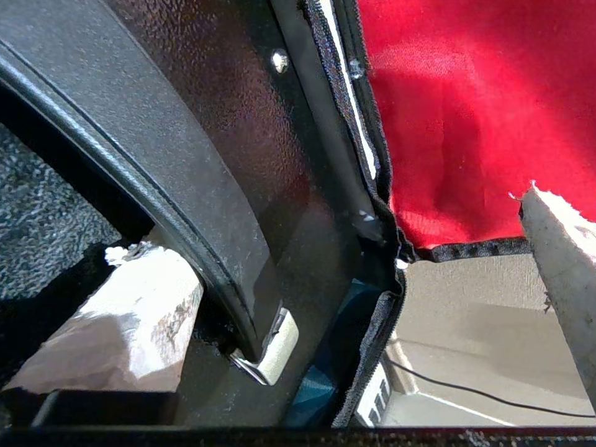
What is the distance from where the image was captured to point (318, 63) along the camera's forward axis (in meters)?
0.16

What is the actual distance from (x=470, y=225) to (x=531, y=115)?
0.220 feet

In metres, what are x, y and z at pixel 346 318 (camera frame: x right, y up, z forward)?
(0.027, -0.051, 0.216)

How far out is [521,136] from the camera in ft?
0.57

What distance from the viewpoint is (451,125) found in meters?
0.18

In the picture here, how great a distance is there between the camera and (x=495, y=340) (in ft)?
1.49

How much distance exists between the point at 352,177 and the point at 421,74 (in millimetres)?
55

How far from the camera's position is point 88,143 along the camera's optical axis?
8.2 centimetres

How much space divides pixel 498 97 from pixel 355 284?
0.388 ft

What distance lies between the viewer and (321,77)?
16.2cm

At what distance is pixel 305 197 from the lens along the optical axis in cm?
17.8

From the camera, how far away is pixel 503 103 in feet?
0.55

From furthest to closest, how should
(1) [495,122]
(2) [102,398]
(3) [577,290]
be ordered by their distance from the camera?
(1) [495,122] → (3) [577,290] → (2) [102,398]

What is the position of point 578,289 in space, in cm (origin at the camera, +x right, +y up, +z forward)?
(6.3, -1.5, 8.4)

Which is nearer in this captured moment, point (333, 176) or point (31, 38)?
point (31, 38)

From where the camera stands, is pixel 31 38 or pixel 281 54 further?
pixel 281 54

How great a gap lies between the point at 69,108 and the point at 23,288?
0.05 m

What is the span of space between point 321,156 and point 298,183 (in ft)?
0.07

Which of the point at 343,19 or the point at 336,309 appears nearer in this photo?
the point at 343,19

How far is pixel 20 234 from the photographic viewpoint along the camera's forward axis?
0.315ft

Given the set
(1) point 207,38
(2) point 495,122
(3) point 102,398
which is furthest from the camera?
(2) point 495,122

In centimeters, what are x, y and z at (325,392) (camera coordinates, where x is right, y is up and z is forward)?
(1.4, -8.3, 19.6)

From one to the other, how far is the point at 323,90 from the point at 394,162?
5.6cm
